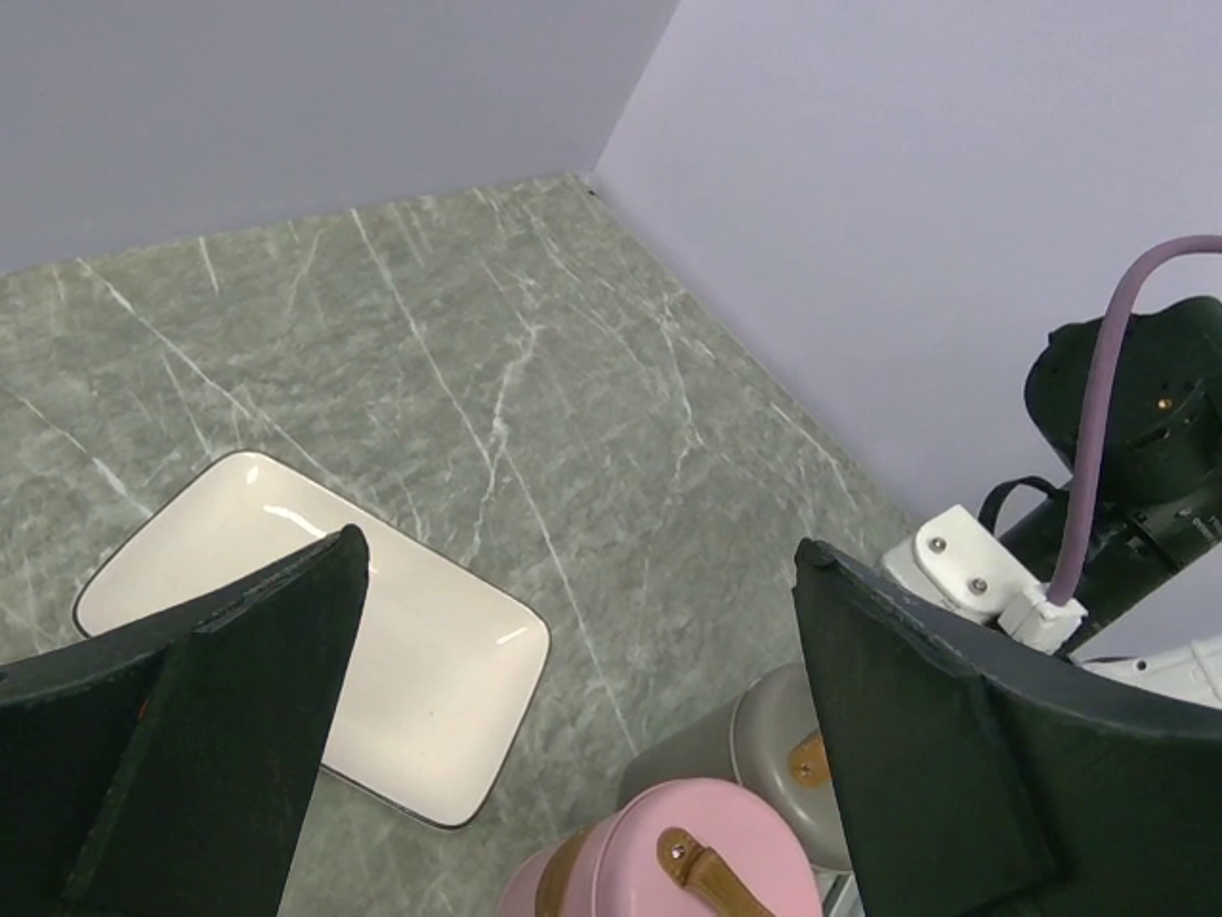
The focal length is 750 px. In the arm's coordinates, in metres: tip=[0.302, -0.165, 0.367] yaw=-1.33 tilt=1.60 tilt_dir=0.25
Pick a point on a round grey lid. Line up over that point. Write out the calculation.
Round grey lid: pixel (774, 717)
Spot straight below the gripper: (313, 897)
Error right in the picture ≈ 0.194 m
Error up in the picture ≈ 0.076 m
Picture right, in the arm's axes = (cos(yaw), sin(yaw)) = (cos(-1.33), sin(-1.33)) = (0.238, -0.971)
Picture up, in the arm's axes = (-sin(yaw), cos(yaw)) = (0.971, 0.238)
Move = error right * picture right + error up * picture up = 0.194 * (0.238, -0.971) + 0.076 * (0.971, 0.238) = (0.120, -0.170) m
New position = tip + move = (0.302, -0.165) + (0.120, -0.170) = (0.422, -0.335) m
Distance to move = sqrt(0.120^2 + (-0.170)^2) = 0.208 m
Already lined up (within 0.02 m)? 0.208 >= 0.02, so no
